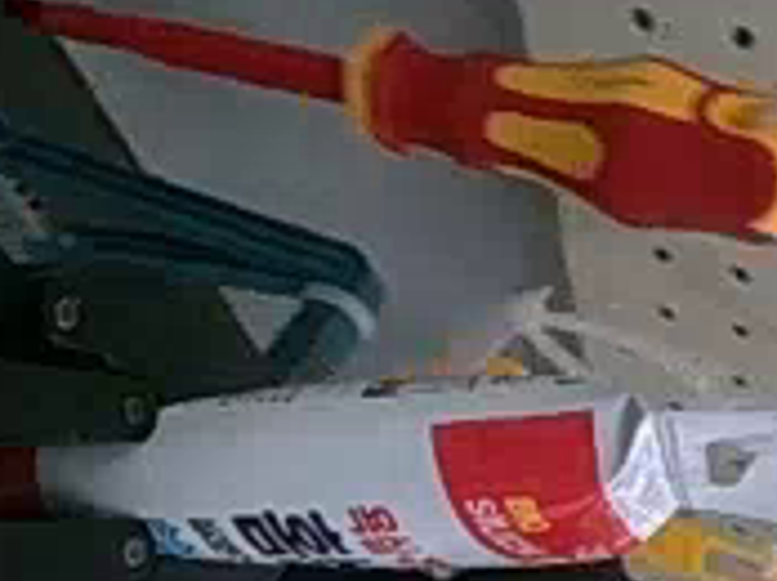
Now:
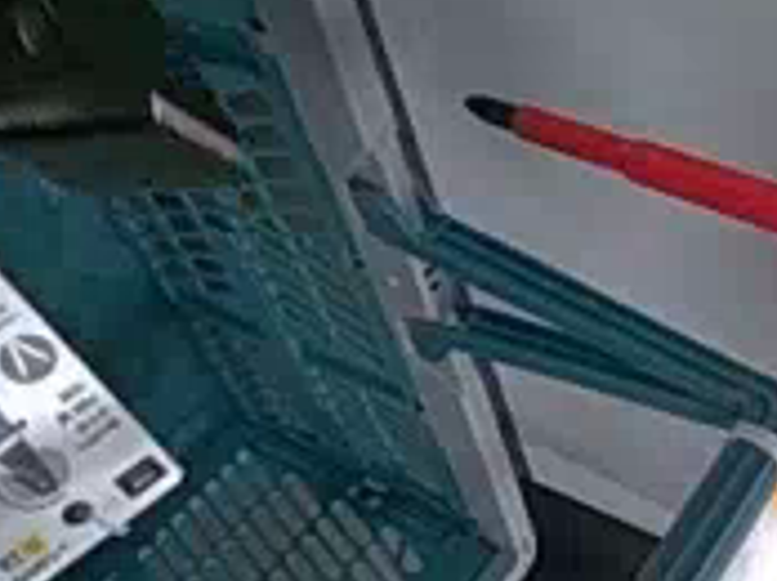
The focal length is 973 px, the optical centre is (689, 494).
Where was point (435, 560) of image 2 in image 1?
hidden
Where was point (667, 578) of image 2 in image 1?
hidden
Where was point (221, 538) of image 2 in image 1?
out of view
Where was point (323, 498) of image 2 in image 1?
hidden
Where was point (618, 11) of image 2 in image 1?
out of view
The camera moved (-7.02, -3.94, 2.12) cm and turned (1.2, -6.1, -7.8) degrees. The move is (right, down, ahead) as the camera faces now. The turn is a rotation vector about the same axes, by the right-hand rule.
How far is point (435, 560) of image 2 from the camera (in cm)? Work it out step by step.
In image 1: hidden, so can't triangulate
Estimated depth ≈ 37.8 cm
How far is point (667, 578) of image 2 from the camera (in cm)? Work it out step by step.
In image 1: hidden, so can't triangulate
Estimated depth ≈ 20.1 cm
